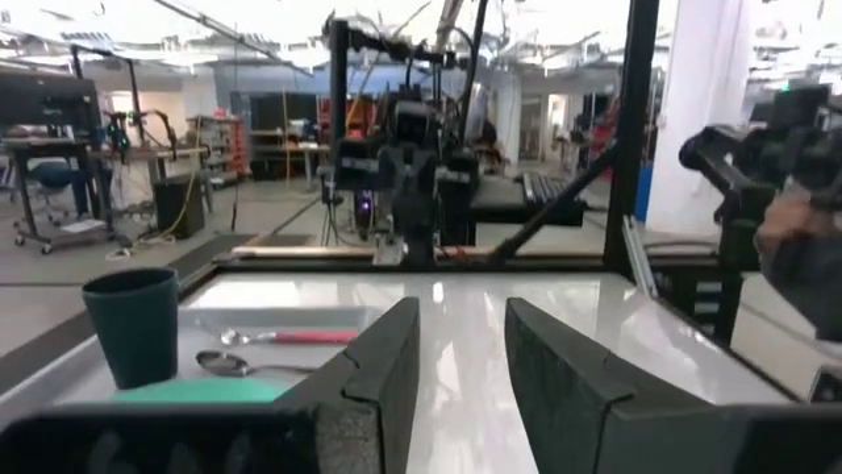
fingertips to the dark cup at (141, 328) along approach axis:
24 cm
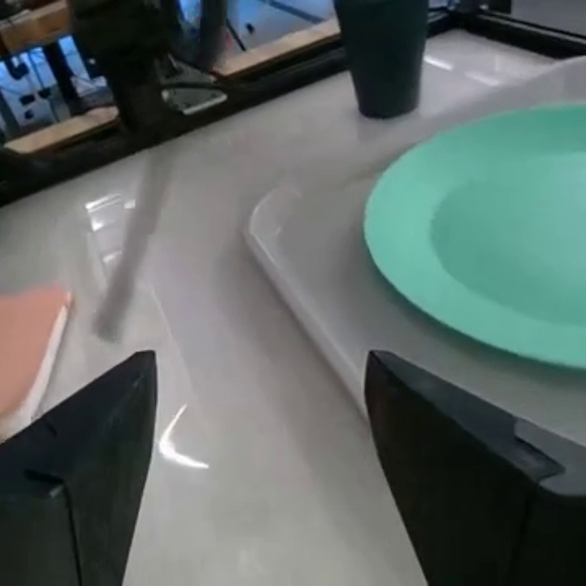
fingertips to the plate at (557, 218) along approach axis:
22 cm
